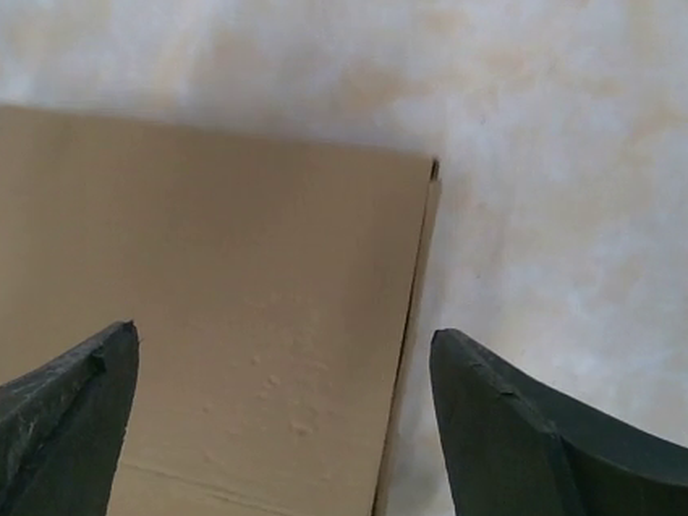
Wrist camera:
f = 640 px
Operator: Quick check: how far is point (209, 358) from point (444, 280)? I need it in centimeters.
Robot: 14.2 centimeters.
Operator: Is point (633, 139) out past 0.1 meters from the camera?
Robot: Yes.
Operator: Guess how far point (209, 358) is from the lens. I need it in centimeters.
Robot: 31.8 centimeters.
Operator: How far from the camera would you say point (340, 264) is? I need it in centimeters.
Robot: 31.7 centimeters.
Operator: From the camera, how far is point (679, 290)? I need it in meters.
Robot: 0.356 meters.
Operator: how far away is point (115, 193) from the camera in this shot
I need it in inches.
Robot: 13.1 inches.
